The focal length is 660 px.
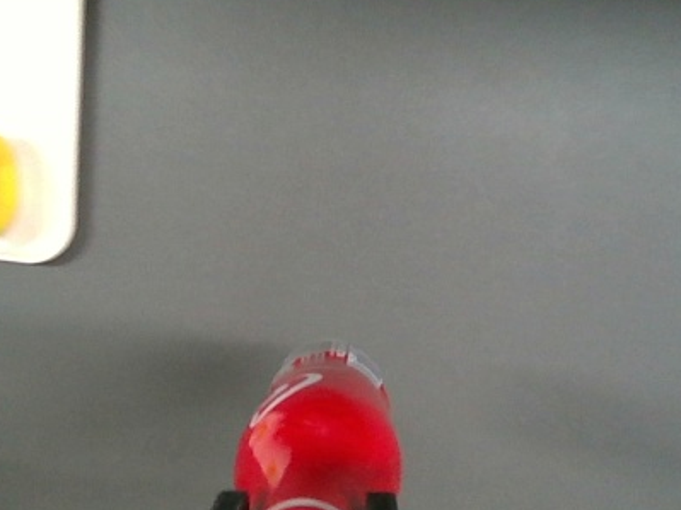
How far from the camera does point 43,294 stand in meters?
0.51

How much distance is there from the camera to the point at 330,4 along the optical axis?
0.48 metres

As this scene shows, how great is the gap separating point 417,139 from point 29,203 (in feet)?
0.97

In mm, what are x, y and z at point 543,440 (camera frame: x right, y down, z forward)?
(156, 143, 494)

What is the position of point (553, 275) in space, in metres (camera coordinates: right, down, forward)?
(0.156, 0.015, 0.483)

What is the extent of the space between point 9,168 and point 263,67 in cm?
19.8

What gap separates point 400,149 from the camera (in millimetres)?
482

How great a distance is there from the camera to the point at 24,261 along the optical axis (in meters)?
0.51

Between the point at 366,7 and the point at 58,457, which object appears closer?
the point at 366,7

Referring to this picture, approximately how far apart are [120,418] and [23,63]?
0.915 ft

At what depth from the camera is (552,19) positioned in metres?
0.47

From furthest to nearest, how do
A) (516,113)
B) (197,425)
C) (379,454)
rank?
(197,425), (516,113), (379,454)

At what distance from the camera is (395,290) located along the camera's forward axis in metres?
0.49

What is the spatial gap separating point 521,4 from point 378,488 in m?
0.40

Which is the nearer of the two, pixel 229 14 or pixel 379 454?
pixel 379 454

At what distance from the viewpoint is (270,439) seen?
0.539 ft

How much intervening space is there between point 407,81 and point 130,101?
0.20 meters

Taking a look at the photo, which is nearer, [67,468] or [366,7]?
[366,7]

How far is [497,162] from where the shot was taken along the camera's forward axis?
478mm

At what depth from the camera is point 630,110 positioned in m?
0.47

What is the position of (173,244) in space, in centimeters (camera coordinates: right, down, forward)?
(-12.6, -0.7, 49.9)

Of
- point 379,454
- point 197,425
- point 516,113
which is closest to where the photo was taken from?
point 379,454

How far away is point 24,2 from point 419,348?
0.39 metres
